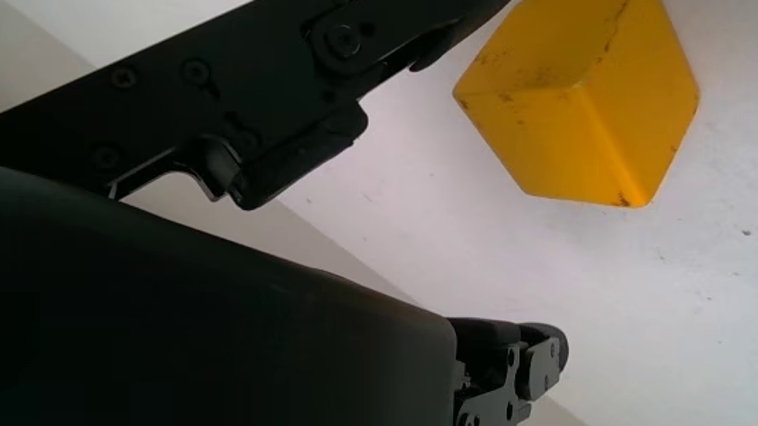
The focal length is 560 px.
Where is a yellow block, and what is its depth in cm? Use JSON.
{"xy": [582, 95], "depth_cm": 13.4}
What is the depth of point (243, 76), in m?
0.082
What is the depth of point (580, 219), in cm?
28.3
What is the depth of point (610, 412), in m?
0.579
